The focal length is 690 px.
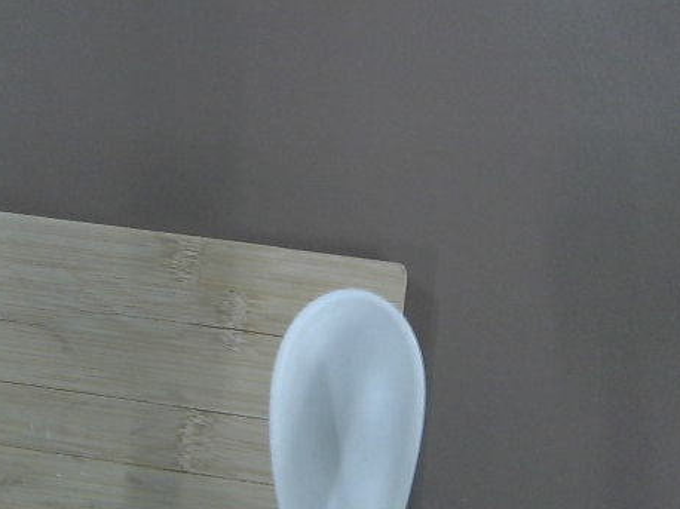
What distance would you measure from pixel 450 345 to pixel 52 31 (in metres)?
0.213

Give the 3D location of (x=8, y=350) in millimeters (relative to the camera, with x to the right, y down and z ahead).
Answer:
(-124, 36, 251)

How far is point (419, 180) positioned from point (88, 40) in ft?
0.503

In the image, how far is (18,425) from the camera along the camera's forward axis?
0.810ft

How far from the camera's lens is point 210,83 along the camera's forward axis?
289mm

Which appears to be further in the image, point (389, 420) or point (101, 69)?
point (101, 69)

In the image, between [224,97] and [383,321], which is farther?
[224,97]

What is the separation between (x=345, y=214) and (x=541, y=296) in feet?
0.274

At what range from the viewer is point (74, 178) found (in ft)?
0.914

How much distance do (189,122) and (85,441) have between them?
0.133 meters

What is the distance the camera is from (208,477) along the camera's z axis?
0.813ft

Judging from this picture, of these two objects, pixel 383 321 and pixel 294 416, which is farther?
pixel 383 321

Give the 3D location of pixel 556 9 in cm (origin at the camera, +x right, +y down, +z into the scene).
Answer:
(9.2, -10.4, 30.0)

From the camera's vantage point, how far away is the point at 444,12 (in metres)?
0.298

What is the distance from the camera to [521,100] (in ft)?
0.959

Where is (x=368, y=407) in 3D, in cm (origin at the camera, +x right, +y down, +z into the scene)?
(0.8, 4.3, 19.6)

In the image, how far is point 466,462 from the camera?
0.265 meters

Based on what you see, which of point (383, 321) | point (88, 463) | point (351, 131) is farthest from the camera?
point (351, 131)

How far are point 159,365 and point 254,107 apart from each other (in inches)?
4.45

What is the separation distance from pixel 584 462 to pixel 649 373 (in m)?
0.043

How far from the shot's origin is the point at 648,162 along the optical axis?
11.39 inches

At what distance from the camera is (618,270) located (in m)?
0.281

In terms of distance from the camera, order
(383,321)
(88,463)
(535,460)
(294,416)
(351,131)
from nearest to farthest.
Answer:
(294,416) → (383,321) → (88,463) → (535,460) → (351,131)
